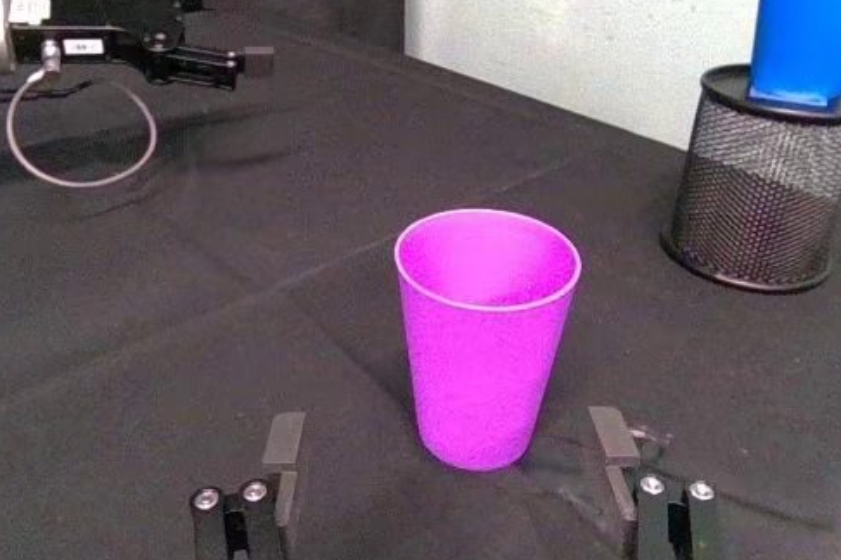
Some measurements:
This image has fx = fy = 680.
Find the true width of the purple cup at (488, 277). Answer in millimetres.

Approximately 51 millimetres

